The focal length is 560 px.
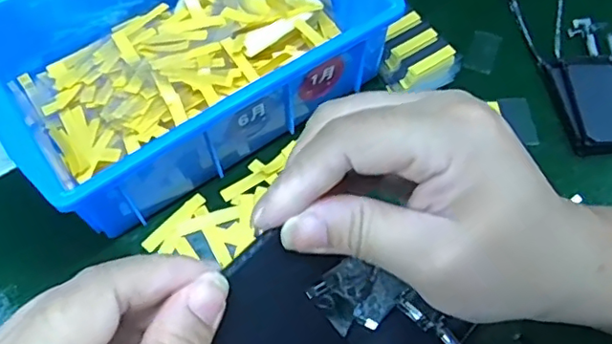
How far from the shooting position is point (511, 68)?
1.153 feet

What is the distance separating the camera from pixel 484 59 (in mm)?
350

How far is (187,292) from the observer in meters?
0.17

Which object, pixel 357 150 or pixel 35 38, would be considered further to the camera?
pixel 35 38

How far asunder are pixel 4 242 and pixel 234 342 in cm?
16.9

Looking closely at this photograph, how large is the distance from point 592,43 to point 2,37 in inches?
13.85

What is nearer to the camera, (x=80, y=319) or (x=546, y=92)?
(x=80, y=319)

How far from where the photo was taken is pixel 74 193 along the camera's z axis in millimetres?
241

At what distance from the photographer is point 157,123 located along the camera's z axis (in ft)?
0.99

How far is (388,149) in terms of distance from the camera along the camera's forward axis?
17.1 centimetres

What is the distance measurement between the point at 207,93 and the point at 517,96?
0.604 ft

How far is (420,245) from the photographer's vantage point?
17.3cm

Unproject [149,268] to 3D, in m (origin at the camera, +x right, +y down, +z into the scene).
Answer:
(-0.046, 0.029, 0.168)

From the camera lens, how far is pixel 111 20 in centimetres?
34.7

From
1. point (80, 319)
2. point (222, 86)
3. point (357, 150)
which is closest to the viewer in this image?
point (80, 319)

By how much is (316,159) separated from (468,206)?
49mm

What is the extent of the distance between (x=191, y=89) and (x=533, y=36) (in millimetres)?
216

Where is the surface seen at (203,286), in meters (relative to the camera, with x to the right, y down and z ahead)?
(-0.031, 0.035, 0.173)

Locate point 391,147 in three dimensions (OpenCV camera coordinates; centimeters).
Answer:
(2.6, -0.8, 17.1)

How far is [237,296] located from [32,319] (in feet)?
0.21

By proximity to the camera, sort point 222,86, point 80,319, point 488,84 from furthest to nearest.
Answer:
point 488,84, point 222,86, point 80,319

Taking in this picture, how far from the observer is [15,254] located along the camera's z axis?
29.3 cm

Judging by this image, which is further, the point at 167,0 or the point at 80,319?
the point at 167,0
